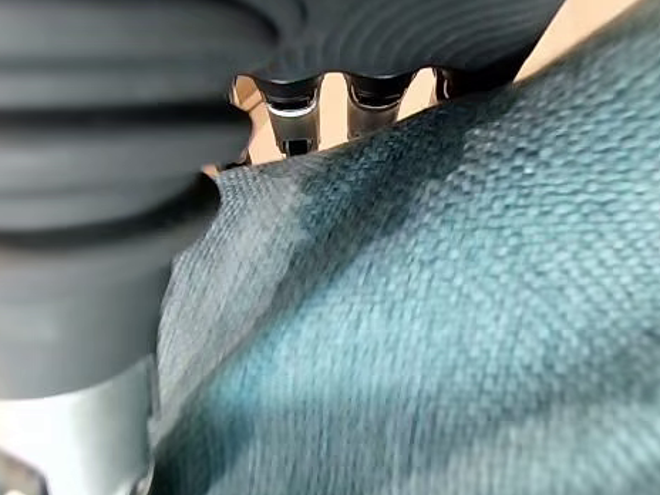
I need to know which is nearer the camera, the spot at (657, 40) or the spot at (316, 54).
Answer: the spot at (316, 54)
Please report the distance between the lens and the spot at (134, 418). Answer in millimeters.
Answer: 72 millimeters
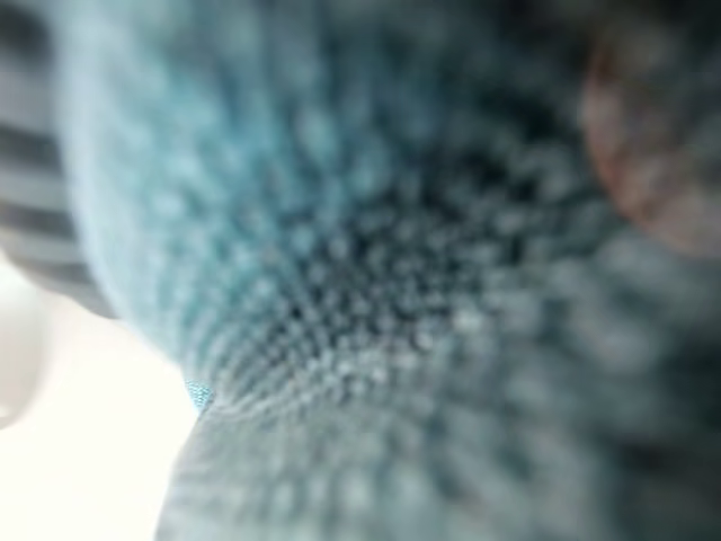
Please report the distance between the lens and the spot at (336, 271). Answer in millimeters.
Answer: 52 millimeters
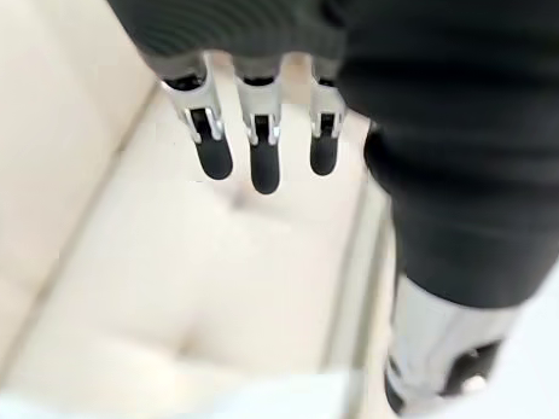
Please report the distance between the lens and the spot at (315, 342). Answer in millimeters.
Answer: 460 millimeters
